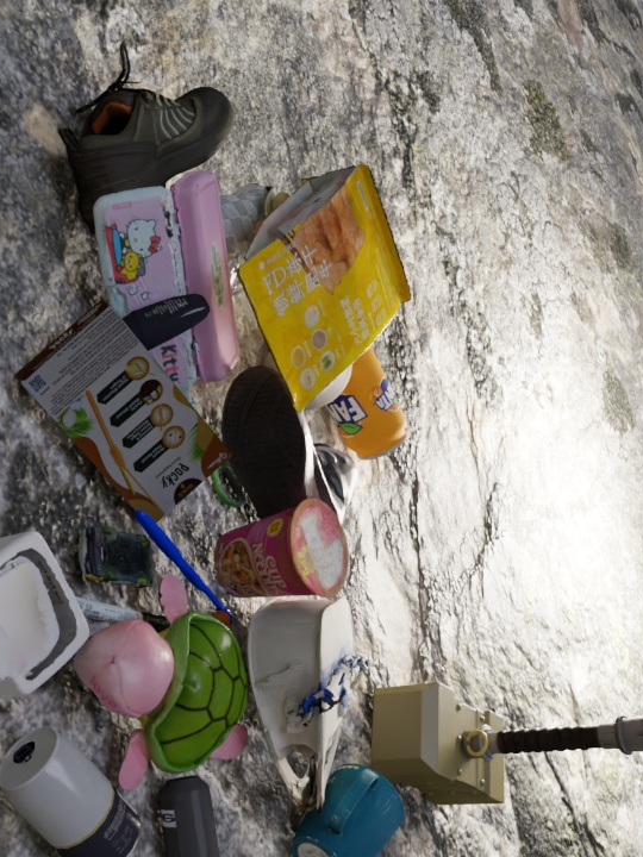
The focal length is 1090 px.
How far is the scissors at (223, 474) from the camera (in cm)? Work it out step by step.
Edges: (194, 384), (234, 509)
True span parallel to the image plane ≈ 13.5 cm
Span in pixels = sqrt((234 - 194)^2 + (509 - 384)^2) = 131 px
Distance from the camera = focal length * true span / span in pixels = 1090 * 13.5 / 131 = 112.3 cm
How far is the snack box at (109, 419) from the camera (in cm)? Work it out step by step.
Edges: (85, 315), (219, 467)
True span parallel to the image plane ≈ 18.1 cm
Span in pixels = sqrt((219 - 85)^2 + (467 - 315)^2) = 203 px
Distance from the camera = focal length * true span / span in pixels = 1090 * 18.1 / 203 = 97.2 cm
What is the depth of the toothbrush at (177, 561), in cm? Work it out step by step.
Edges: (136, 510), (231, 624)
True span parallel to the image plane ≈ 14.0 cm
Span in pixels = sqrt((231 - 136)^2 + (624 - 510)^2) = 148 px
Distance from the camera = focal length * true span / span in pixels = 1090 * 14.0 / 148 = 103.1 cm
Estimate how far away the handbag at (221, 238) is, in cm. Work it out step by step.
Edges: (248, 185), (188, 293)
True span parallel to the image plane ≈ 13.1 cm
Span in pixels = sqrt((248 - 188)^2 + (293 - 185)^2) = 124 px
Distance from the camera = focal length * true span / span in pixels = 1090 * 13.1 / 124 = 115.2 cm
